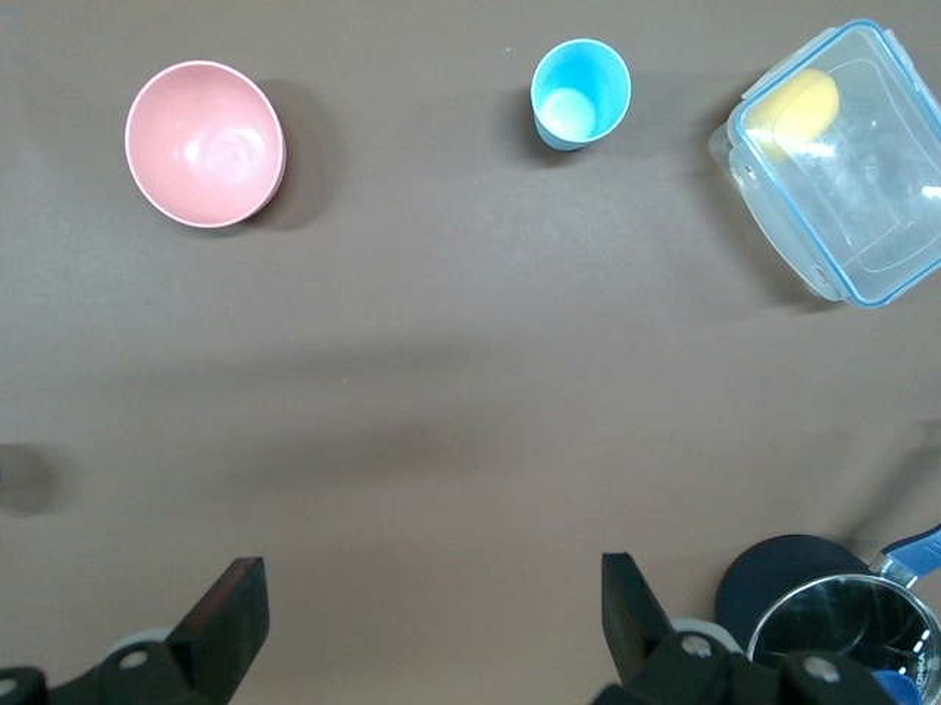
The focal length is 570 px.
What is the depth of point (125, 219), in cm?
53.0
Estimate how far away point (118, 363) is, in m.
0.551
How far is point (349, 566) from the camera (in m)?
0.578
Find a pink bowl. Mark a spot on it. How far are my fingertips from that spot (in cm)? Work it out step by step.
Where the fingertips would meet: pixel (436, 561), depth ≈ 16.4 cm
Pink bowl: pixel (205, 143), depth ≈ 50.7 cm
Forward = object depth - fingertip depth = 50.7 - 16.4 = 34.3 cm
Right of the fingertips ≈ -23.1 cm
Down from the fingertips ≈ -25.0 cm
Total distance = √(forward² + right² + down²) = √(34.3² + (-23.1)² + (-25.0)²) = 48.3 cm
